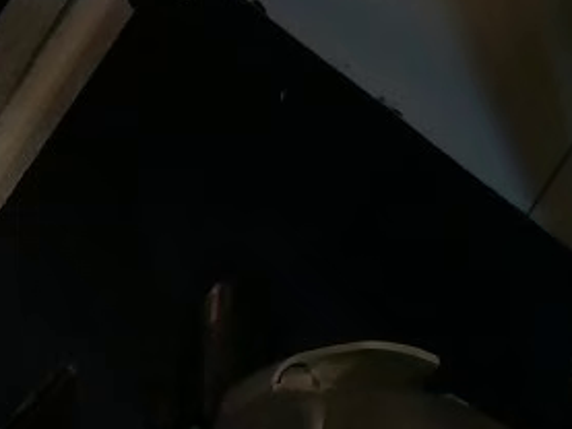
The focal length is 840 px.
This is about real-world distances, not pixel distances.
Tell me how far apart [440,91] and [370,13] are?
74 millimetres

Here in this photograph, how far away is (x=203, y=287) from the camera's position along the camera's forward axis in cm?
58.0

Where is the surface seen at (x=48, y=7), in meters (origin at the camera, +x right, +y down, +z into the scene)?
(-0.150, -0.130, 0.548)

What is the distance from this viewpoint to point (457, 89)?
61.9 centimetres

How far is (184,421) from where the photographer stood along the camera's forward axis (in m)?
0.568

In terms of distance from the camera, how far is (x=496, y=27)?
627 mm

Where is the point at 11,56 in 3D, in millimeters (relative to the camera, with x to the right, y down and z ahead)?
(-173, -98, 543)

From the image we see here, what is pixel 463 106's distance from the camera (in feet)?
2.037

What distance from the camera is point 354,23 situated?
598mm

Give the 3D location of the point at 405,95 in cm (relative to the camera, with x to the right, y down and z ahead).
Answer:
(8.5, -8.2, 60.9)

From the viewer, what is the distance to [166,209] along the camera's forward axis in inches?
22.76

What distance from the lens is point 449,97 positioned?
618 millimetres

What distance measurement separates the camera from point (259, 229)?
23.48 inches
